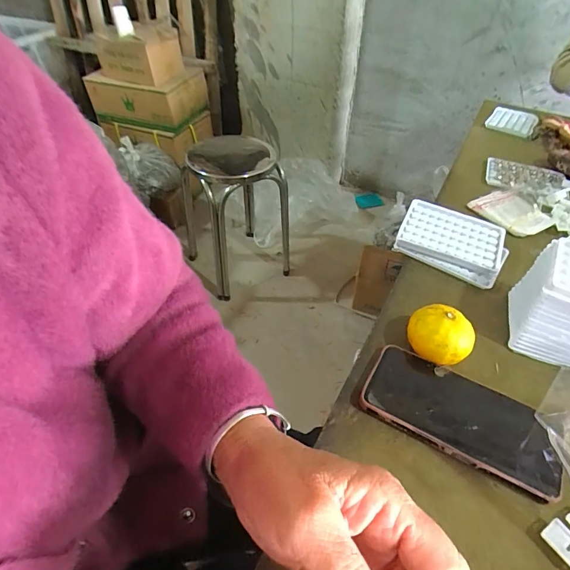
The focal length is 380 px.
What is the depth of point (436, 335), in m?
0.358
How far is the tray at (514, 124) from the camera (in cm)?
80.0
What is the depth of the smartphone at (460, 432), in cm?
33.7
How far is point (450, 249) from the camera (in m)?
0.494
